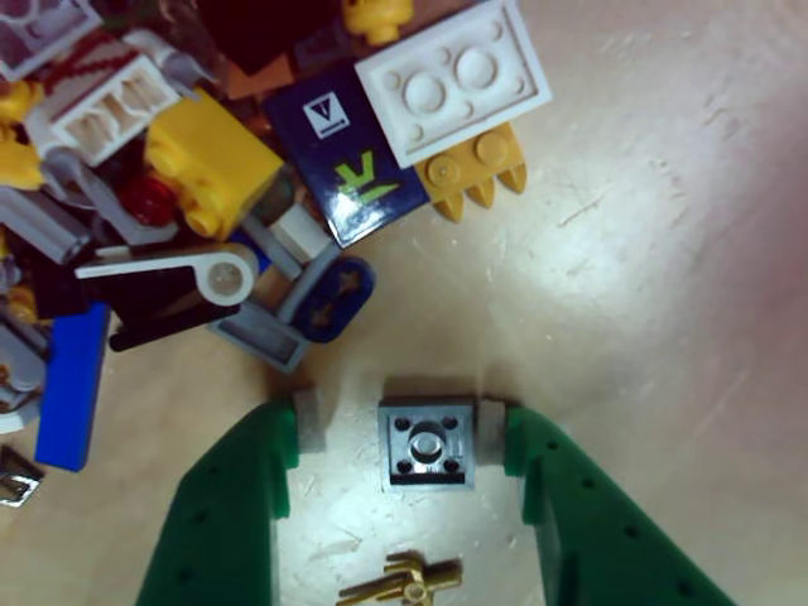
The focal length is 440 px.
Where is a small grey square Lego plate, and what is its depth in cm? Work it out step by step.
Pixel: (424, 434)
Edges: (381, 445), (472, 445)
Apparent size = 472 - 381 = 91 px
Real size: about 2.7 cm
Distance = focal length * real size / apparent size = 440 * 2.7 / 91 = 13.1 cm
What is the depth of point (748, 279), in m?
0.125
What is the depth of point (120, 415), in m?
0.131
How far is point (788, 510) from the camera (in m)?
0.144
